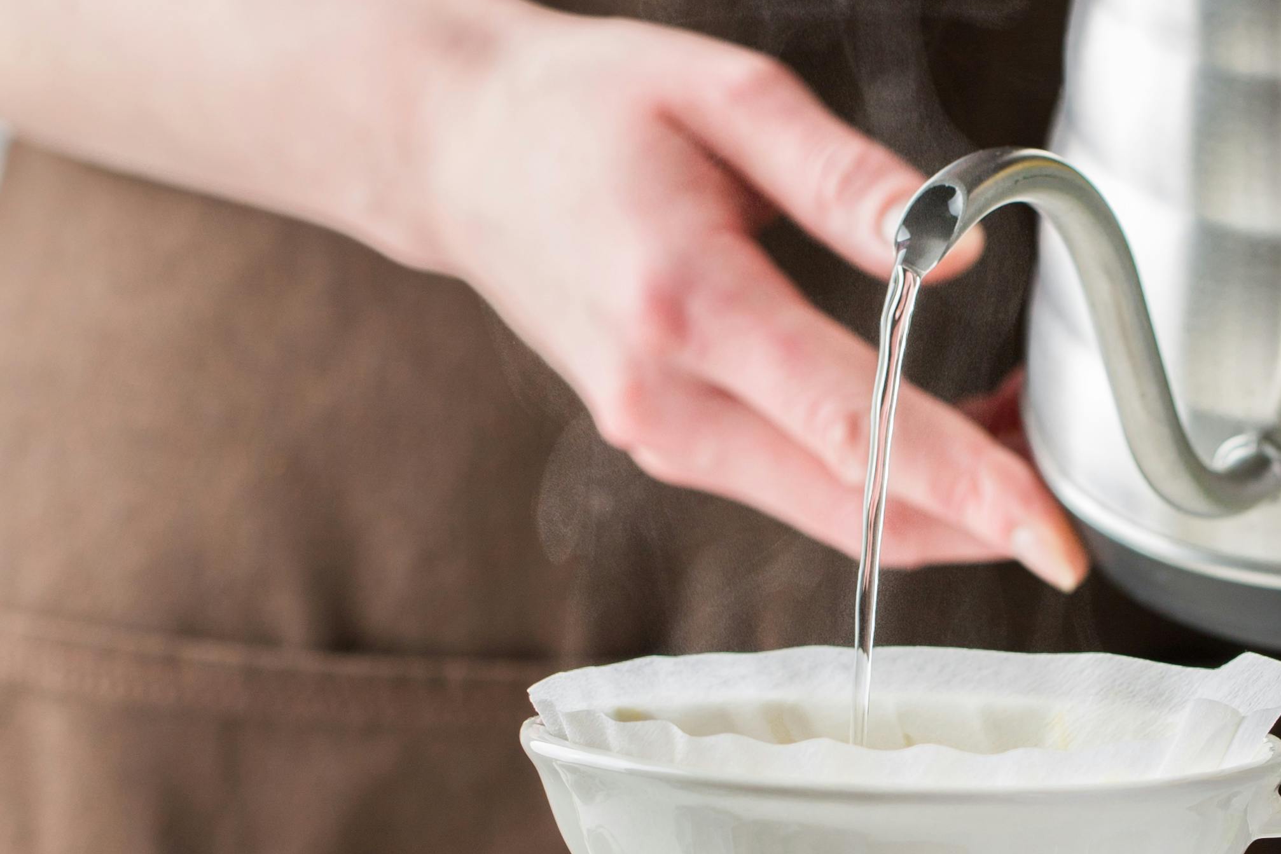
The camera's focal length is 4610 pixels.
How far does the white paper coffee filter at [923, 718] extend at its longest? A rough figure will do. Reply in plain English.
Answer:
Physically, the white paper coffee filter at [923, 718] is about 5 inches in length.
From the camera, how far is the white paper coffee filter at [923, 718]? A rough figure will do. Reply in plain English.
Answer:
Seen from the camera, the white paper coffee filter at [923, 718] lies at a depth of 29 inches.
